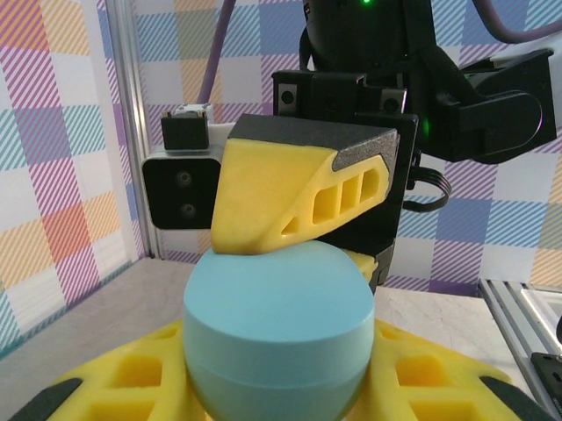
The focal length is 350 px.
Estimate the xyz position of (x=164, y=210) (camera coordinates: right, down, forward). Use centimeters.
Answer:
(-5.8, 0.0, 18.0)

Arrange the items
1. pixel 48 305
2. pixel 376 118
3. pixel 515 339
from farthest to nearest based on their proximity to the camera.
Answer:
pixel 48 305, pixel 515 339, pixel 376 118

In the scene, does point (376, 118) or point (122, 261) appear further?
point (122, 261)

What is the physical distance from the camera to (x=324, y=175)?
9.0 cm

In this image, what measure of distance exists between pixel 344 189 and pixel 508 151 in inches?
6.53

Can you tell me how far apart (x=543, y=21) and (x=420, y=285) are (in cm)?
50.3

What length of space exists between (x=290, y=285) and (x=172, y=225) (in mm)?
126

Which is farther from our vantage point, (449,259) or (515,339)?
(449,259)

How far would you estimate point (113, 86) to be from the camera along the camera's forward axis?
720 mm

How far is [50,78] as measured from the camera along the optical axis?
57.9cm

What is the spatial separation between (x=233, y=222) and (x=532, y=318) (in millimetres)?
655

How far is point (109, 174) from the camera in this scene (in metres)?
0.726

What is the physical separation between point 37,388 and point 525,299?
0.771 metres

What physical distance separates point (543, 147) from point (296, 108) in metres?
0.624

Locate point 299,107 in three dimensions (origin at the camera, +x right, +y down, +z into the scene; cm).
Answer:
(1.0, -4.6, 15.3)

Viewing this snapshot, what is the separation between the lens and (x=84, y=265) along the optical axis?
0.676 metres

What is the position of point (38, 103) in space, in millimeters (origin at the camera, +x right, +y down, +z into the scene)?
(-390, -177, 560)

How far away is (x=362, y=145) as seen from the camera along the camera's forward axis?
9.8 cm

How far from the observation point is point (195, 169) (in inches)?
6.71

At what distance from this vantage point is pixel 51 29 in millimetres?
572

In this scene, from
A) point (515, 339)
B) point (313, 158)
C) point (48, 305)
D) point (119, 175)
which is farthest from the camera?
point (119, 175)

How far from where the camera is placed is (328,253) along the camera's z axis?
8.7cm

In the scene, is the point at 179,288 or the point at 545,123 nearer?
the point at 545,123
